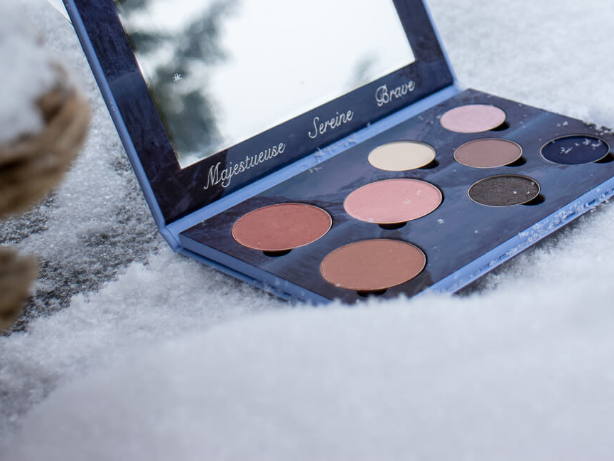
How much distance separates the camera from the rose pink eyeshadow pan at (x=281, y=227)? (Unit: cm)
51.6 cm.
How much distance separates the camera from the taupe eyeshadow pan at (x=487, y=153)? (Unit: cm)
55.4 cm.
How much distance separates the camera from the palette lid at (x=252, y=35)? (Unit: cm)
55.4 cm.
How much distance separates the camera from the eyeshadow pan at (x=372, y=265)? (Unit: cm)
48.8 cm.
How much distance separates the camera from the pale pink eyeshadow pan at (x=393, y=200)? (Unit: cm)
52.7 cm.
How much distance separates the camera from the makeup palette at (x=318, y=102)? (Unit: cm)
56.8 cm.
